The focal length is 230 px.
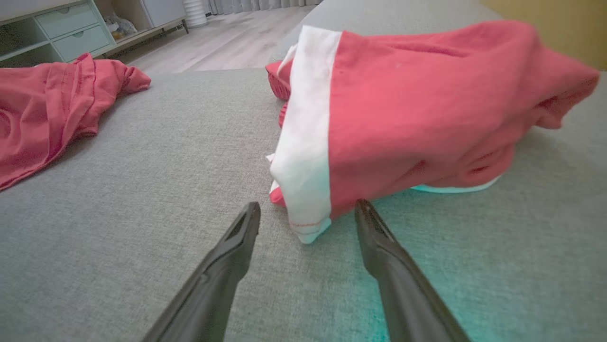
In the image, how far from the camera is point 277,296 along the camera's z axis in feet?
0.345

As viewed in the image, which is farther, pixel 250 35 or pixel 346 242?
pixel 250 35

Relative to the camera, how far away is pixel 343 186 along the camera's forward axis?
0.336ft

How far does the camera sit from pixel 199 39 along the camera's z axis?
2280 mm

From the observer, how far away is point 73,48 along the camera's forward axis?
1544 mm

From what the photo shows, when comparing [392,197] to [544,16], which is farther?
[544,16]

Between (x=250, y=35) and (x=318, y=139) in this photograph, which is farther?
(x=250, y=35)

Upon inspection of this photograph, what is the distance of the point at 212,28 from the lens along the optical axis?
2592mm

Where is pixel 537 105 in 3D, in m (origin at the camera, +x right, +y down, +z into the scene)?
(0.123, -0.045, 0.118)

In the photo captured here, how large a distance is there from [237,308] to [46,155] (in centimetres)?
23.8

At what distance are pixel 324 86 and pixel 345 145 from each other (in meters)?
0.045

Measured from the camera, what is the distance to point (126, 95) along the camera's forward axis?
307 mm

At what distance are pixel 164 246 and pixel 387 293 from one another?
11.9 cm

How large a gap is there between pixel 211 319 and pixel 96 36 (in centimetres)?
252.7

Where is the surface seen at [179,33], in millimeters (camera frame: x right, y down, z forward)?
(-1405, -1774, 2597)

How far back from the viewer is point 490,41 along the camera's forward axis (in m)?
0.134

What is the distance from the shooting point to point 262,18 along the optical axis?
266.6cm
